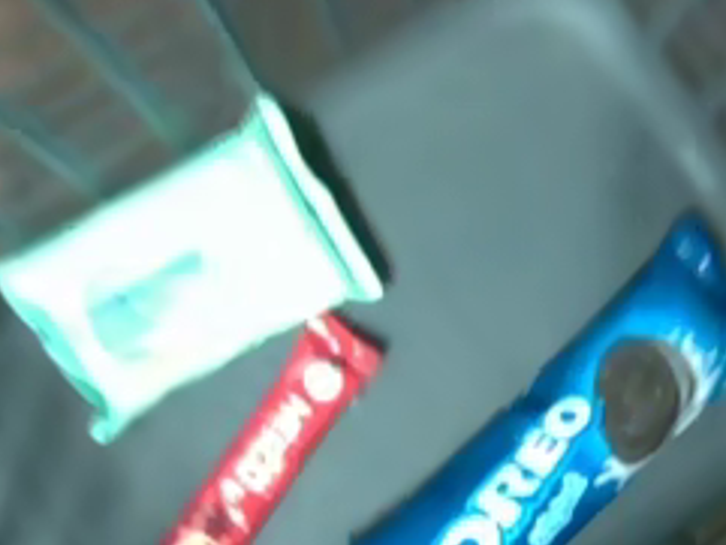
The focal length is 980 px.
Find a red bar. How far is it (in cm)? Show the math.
Location: (245, 495)
Edges: (211, 472), (270, 513)
Span in pixels = sqrt((270 - 211)^2 + (513 - 472)^2) = 72 px
Physical span: about 2.9 cm
Distance from the camera = focal length * physical span / span in pixels = 980 * 2.9 / 72 = 39.5 cm
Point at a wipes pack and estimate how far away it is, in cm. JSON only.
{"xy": [182, 272], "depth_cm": 37.7}
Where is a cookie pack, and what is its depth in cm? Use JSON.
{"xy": [558, 495], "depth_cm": 36.5}
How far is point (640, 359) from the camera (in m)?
0.373
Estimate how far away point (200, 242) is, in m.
0.378
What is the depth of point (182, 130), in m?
0.355
